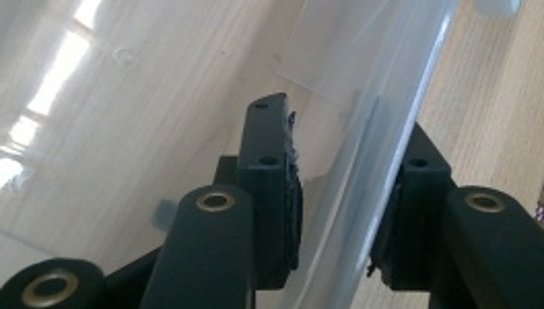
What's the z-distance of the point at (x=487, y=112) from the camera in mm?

181

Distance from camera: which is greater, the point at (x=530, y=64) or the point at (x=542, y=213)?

point at (x=542, y=213)

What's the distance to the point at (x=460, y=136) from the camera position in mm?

178

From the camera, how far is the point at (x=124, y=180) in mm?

160

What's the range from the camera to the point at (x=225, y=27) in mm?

173

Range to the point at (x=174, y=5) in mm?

172

